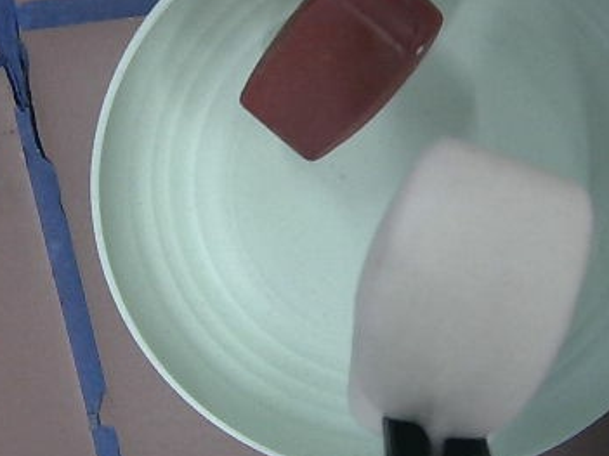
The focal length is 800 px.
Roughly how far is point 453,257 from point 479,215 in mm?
12

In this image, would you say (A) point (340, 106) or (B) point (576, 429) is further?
(B) point (576, 429)

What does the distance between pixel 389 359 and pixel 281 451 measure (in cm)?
12.7

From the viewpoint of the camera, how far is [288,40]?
244 mm

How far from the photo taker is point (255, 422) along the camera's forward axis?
11.97 inches

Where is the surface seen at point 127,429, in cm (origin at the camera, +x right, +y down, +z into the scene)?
(-7.1, 8.2, 34.0)

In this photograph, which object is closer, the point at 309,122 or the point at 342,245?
the point at 309,122

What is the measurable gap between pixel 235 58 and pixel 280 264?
7.8 cm

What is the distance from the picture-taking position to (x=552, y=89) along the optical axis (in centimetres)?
26.6

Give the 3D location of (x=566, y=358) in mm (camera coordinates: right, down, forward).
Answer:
(94, 47, 286)

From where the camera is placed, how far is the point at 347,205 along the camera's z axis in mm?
291

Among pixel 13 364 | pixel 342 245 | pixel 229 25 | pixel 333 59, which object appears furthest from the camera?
pixel 13 364

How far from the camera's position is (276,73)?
24.9 cm

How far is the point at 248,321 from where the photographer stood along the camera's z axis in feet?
1.009

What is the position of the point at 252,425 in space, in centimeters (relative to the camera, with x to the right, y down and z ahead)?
(-1.9, 7.2, 30.2)

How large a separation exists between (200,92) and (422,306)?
0.130 m

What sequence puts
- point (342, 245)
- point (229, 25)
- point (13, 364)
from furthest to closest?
point (13, 364)
point (342, 245)
point (229, 25)

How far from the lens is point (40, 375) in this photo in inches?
13.21

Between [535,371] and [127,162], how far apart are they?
0.525 feet

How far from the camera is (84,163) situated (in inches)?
11.92

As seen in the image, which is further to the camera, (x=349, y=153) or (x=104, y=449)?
(x=104, y=449)

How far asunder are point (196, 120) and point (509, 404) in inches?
5.99

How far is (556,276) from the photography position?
0.619 ft
